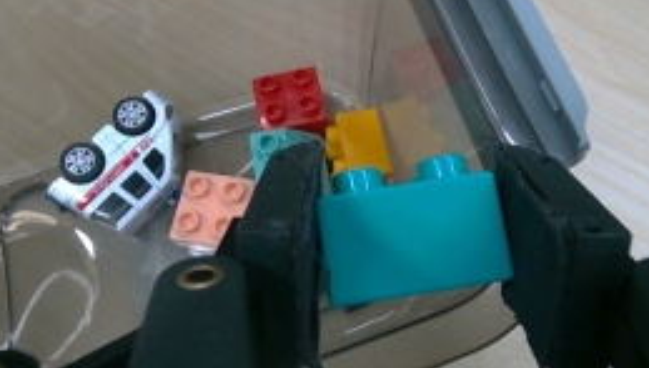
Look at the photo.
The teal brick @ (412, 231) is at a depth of 0.091 m.
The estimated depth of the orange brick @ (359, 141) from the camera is 0.236 m.
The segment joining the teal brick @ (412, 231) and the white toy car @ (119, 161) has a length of 0.173 m.
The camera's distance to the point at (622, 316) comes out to 0.071 m.
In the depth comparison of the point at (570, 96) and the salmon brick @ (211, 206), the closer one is the point at (570, 96).
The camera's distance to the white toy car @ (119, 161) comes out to 0.231 m.
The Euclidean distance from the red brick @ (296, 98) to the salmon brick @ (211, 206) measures 0.063 m.
